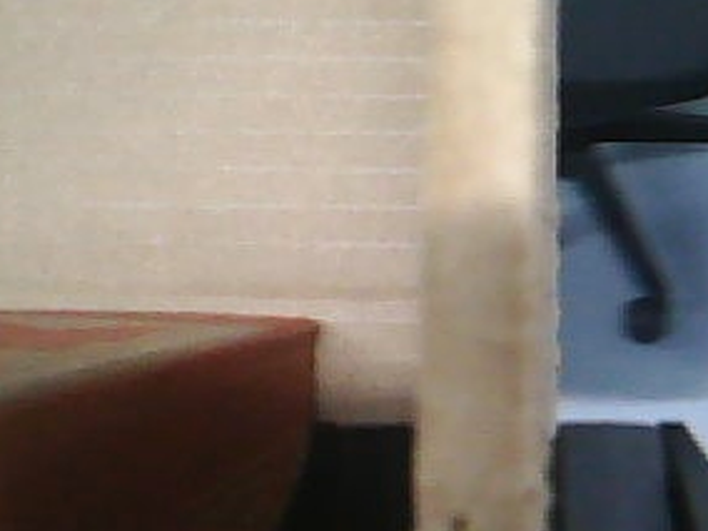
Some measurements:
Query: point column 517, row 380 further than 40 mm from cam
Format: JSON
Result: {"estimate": true}
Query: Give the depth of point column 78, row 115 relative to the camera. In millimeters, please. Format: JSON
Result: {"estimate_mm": 280}
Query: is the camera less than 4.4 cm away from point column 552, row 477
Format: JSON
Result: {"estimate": false}
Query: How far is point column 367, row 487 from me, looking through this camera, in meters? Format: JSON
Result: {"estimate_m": 0.097}
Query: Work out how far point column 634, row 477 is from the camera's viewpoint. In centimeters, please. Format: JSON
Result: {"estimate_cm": 9.2}
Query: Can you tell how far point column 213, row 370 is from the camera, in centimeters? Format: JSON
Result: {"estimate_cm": 15.9}
